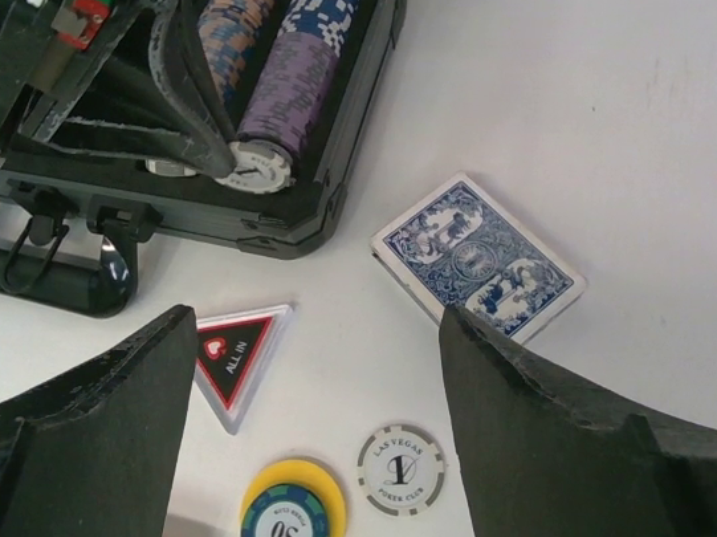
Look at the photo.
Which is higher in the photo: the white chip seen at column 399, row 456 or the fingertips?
the fingertips
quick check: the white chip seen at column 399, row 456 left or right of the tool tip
right
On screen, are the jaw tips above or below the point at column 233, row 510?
above
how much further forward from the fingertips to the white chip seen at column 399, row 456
12 mm
